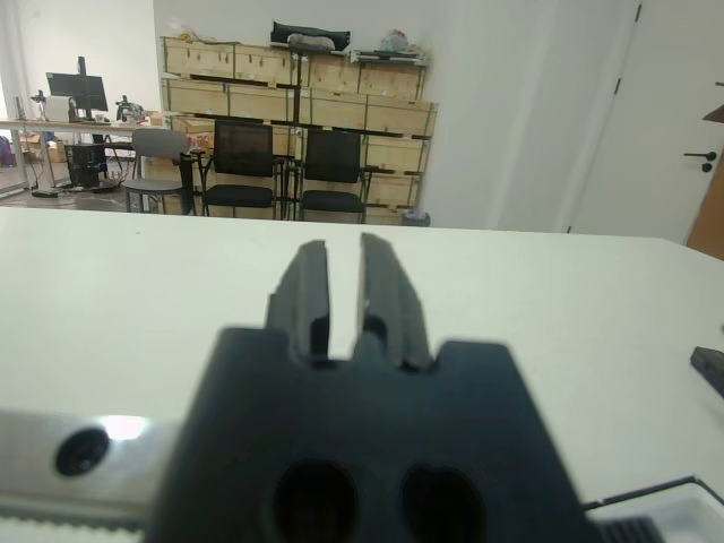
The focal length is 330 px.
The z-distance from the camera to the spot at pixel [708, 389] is 0.28 metres.
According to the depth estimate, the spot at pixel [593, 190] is 2.50 metres from the camera.
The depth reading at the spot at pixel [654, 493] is 0.17 metres.
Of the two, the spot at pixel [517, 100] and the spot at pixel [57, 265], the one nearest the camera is the spot at pixel [57, 265].
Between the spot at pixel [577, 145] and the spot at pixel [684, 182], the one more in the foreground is the spot at pixel [684, 182].
